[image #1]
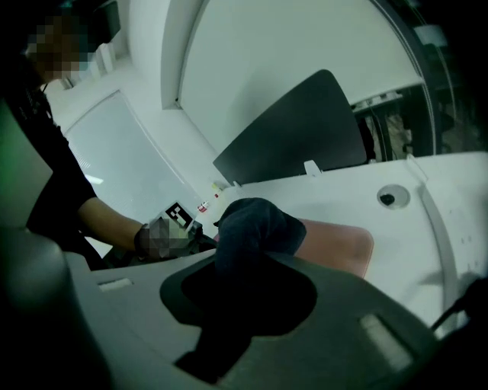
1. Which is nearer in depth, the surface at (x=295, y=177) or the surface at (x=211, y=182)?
The surface at (x=295, y=177).
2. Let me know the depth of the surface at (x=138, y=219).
0.775 m.
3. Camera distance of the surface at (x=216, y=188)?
0.977 m.
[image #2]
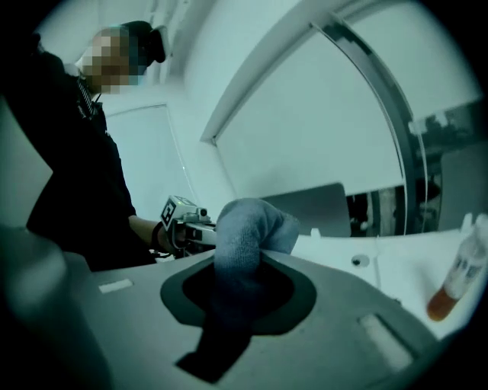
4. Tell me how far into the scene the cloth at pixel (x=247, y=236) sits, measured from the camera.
0.092 m.
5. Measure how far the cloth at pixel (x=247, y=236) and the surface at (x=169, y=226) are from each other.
0.195 m.
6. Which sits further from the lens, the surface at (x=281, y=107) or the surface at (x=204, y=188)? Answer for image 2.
The surface at (x=204, y=188).
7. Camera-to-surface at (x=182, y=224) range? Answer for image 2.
0.203 m.
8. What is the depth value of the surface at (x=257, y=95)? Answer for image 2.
0.626 m.
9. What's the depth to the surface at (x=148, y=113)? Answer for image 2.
0.907 m.
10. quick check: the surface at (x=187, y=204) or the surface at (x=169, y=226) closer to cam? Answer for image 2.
The surface at (x=169, y=226).
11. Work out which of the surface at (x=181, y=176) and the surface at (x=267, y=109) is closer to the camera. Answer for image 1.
The surface at (x=267, y=109).
